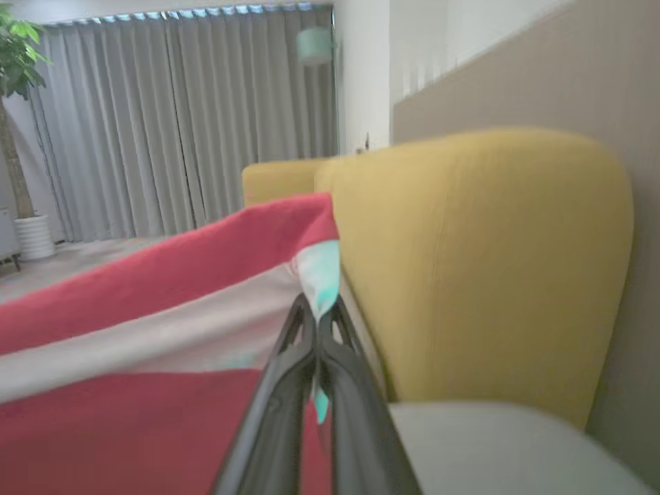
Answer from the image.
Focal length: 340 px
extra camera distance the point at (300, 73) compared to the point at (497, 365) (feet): 10
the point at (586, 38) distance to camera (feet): 2
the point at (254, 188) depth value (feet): 9
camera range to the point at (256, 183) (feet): 9
